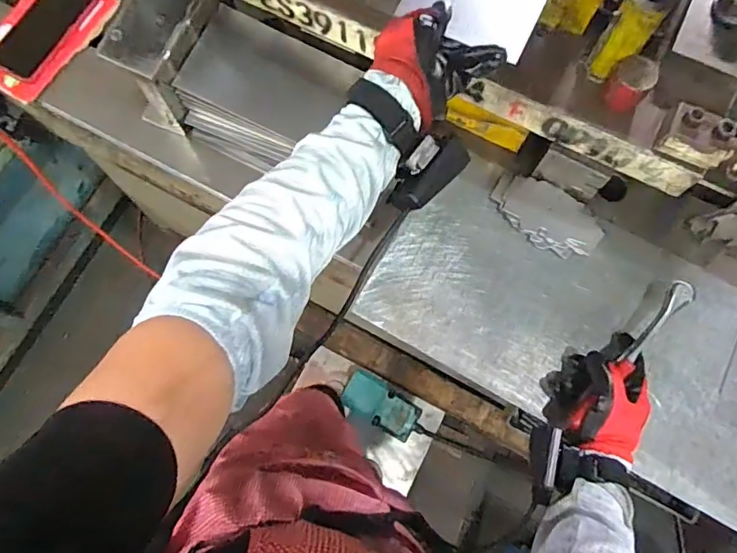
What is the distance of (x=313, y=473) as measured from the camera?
0.528 m

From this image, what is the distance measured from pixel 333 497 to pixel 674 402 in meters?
0.404

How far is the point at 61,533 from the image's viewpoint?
226mm

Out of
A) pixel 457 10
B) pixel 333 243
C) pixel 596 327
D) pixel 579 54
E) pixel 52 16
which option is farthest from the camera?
pixel 52 16

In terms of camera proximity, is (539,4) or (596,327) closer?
(539,4)

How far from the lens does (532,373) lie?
603 mm

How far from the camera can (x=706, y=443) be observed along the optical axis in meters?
0.584

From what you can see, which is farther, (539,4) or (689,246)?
(689,246)

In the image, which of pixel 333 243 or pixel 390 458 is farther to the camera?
pixel 390 458

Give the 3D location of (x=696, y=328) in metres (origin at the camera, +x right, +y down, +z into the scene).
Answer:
(0.381, 0.061, 0.602)

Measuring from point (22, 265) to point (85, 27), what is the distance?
969 millimetres

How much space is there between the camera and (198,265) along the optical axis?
1.046 feet

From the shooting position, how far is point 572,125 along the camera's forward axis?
1.816 feet

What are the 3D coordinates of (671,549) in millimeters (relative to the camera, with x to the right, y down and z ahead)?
(877, 790, 1500)

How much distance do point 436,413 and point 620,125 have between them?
40.12 inches

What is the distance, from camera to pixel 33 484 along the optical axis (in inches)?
8.53

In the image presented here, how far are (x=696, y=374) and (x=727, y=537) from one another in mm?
1218

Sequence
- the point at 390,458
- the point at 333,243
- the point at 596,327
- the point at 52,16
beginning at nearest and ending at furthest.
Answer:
the point at 333,243, the point at 596,327, the point at 52,16, the point at 390,458

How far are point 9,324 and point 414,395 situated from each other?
115.6 cm

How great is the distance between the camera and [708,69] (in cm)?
54.3

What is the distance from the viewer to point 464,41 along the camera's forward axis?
46.8cm

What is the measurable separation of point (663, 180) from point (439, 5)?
30.5cm

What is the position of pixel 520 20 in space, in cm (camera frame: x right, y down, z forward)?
(13.9, -23.3, 47.3)
